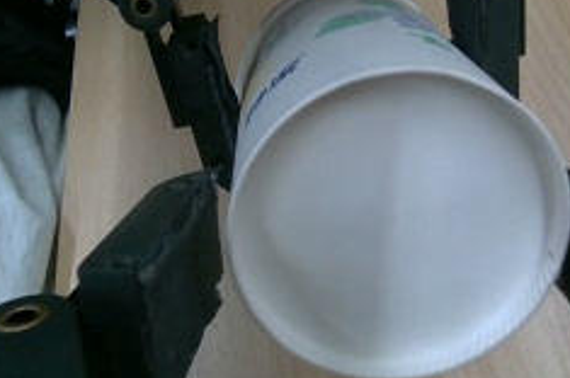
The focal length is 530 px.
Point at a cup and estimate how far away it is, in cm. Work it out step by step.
Pixel: (399, 214)
Edge pixels: (256, 317), (483, 74)
Apparent span = √((483 − 256)² + (317 − 74)²) = 333 px
Real span ≈ 4.6 cm
Depth = focal length × real span ÷ apparent span = 530 × 4.6 ÷ 333 = 7.3 cm
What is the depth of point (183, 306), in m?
0.077
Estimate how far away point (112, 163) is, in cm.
23.6
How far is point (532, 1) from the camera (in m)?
0.251
